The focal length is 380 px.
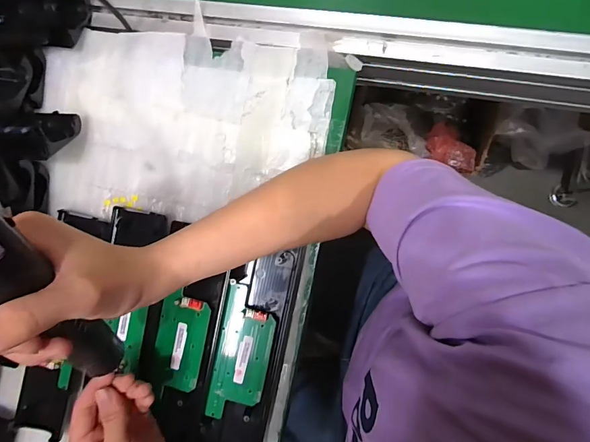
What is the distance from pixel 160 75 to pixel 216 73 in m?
0.07

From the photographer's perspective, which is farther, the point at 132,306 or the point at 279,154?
the point at 279,154

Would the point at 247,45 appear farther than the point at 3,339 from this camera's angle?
Yes

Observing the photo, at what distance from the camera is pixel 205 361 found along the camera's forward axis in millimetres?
387

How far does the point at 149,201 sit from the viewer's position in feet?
1.34

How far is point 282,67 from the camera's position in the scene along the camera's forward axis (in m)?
0.39

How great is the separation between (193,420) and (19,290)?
0.861ft

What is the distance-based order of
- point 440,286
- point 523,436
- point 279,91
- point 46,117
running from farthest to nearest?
point 46,117, point 279,91, point 440,286, point 523,436

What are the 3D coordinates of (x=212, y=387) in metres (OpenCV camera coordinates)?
(-0.084, 0.169, 0.384)

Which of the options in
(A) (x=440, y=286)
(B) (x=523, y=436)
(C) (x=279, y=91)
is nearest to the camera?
(B) (x=523, y=436)

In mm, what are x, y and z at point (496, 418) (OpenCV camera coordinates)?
(92, 90, 173)

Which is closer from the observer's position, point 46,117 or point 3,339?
point 3,339

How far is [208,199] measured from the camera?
40.1cm

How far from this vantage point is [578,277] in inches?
7.04

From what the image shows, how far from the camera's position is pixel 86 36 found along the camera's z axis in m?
0.43

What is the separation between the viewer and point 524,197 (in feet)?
3.76

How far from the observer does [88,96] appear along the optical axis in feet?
1.38

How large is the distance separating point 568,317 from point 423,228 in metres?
0.10

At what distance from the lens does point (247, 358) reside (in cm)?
38.1

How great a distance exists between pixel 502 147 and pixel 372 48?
882mm

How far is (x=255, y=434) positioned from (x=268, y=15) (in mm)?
451

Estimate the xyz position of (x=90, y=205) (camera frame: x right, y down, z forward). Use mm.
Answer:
(-229, -17, 422)

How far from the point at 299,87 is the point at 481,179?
100.9 centimetres
